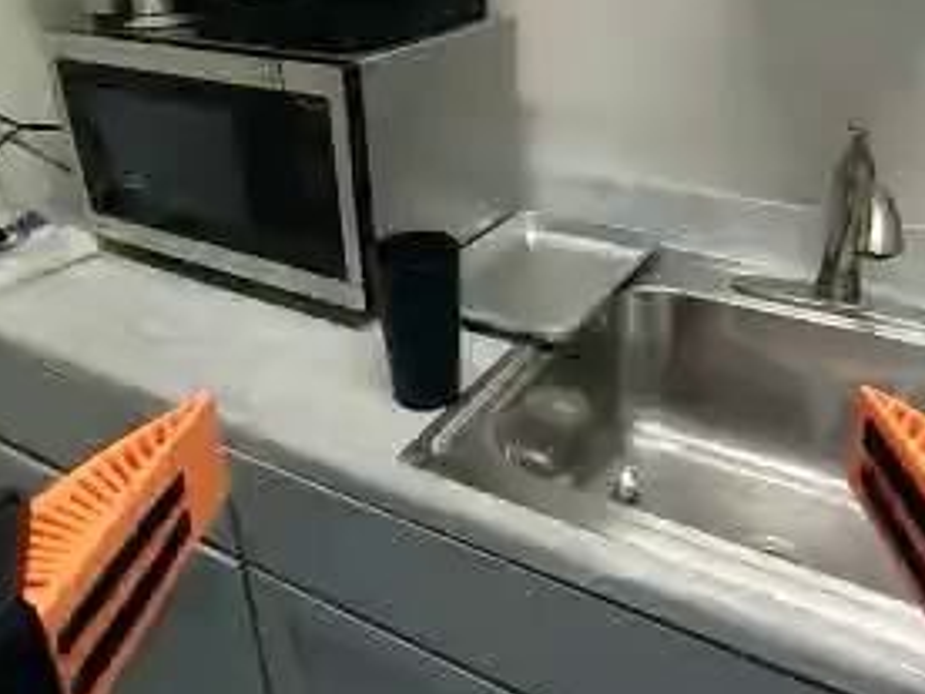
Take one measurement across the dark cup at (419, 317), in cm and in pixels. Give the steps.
True size ≈ 16.5 cm
Edges: (416, 232), (423, 406)
Size in the image = √((423 - 416)² + (406 - 232)²) = 174 px
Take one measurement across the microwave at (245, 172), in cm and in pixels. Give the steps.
True size ≈ 56.7 cm
Edges: (83, 179), (522, 162)
Size in the image = √((522 - 83)² + (179 - 162)²) = 439 px
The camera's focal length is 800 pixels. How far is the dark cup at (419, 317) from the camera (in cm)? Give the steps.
Depth = focal length · true size / size in the image = 800 · 16.5 / 174 = 75.9 cm
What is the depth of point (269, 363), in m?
0.844
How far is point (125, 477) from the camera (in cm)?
14.5
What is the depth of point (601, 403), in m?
0.953
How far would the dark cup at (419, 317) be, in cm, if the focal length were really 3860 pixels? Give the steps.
Depth = focal length · true size / size in the image = 3860 · 16.5 / 174 = 366.0 cm
